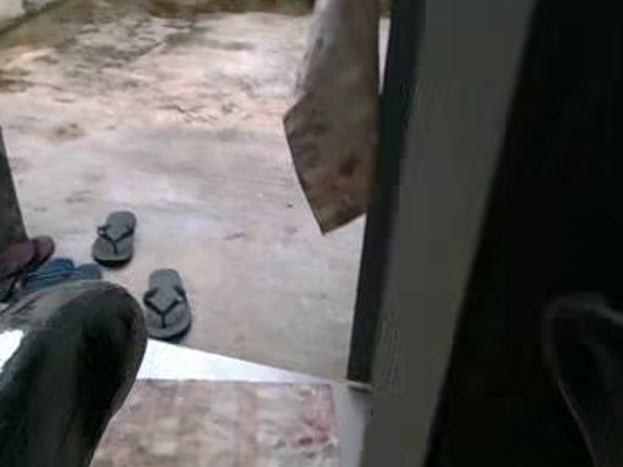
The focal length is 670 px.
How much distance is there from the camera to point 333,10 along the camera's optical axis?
0.858 metres

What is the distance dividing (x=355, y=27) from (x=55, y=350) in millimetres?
830

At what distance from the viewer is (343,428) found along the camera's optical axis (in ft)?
3.669

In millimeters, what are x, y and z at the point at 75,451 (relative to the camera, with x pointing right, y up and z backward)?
(-30, -27, -82)

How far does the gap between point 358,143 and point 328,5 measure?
0.179 metres

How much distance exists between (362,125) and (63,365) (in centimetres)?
83.3

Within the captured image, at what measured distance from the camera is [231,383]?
1.189m

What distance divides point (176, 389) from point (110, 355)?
113.3 cm

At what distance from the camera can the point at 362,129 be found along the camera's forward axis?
891mm

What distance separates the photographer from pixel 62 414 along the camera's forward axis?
7.7cm

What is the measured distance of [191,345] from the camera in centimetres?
134.9

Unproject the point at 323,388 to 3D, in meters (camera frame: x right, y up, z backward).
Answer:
(0.022, -0.278, -1.188)

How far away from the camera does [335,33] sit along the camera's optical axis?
33.83 inches

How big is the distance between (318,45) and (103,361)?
0.827 meters

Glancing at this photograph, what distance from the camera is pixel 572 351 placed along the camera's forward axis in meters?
0.095

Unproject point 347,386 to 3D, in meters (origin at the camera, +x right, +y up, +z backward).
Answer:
(0.063, -0.276, -1.193)

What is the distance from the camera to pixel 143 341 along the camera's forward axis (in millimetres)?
108
